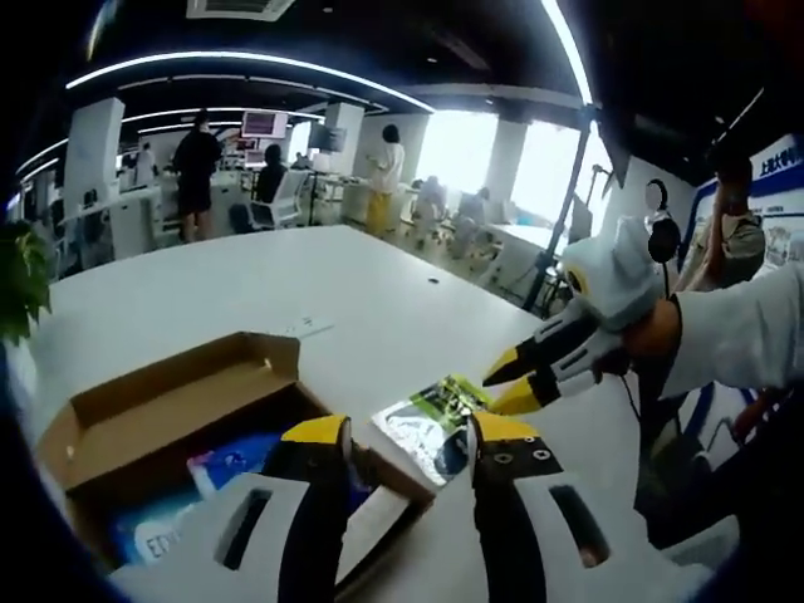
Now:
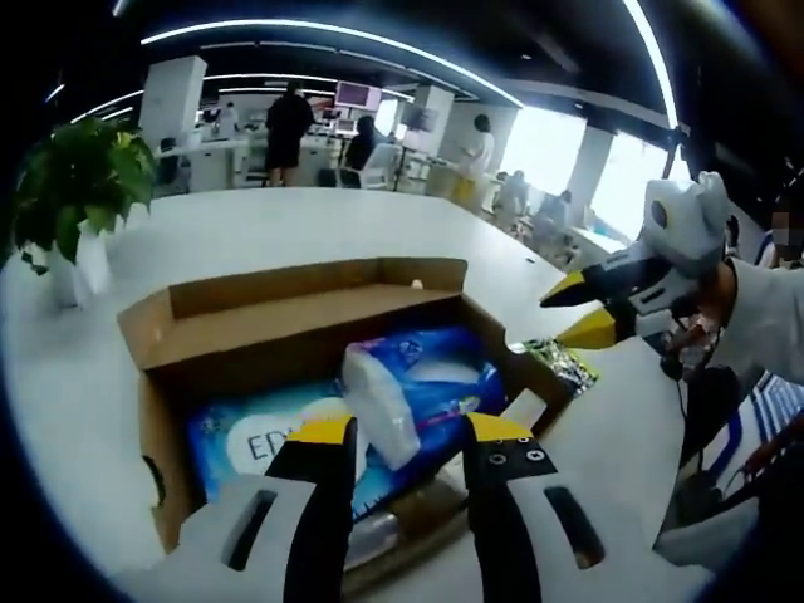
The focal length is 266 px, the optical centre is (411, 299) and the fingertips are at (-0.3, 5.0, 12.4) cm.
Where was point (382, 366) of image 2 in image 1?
[211, 483]
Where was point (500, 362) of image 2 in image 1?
[352, 454]
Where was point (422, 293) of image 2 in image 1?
[268, 380]
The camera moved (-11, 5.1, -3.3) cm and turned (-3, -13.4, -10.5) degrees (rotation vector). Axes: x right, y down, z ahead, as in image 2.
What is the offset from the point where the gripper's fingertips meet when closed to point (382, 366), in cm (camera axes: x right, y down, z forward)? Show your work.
Same point in image 1: (211, 483)
Lens distortion: too large to triangulate
Depth ≈ 18.3 cm
Right of the camera = (x - centre x) * depth / focal length = (382 - 411) * 18.3 / 266 = -2.0 cm
Down from the camera = (y - centre y) * depth / focal length = (366 - 299) * 18.3 / 266 = 4.6 cm
From the fingertips = (right, down, depth) - fingertips = (-2.0, 4.6, 18.3) - (-0.3, 5.0, 12.4) = (-1.7, -0.4, 5.9) cm
If I closed now, would that point be between the fingertips? no
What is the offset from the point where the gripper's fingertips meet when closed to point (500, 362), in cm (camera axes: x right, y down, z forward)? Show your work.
Same point in image 1: (352, 454)
Lens distortion: too large to triangulate
Depth ≈ 23.8 cm
Right of the camera ≈ 8.5 cm
Down from the camera ≈ 6.0 cm
From the fingertips = (right, down, depth) - fingertips = (8.5, 6.0, 23.8) - (-0.3, 5.0, 12.4) = (8.8, 1.0, 11.4) cm
If I closed now, would that point be between the fingertips? no
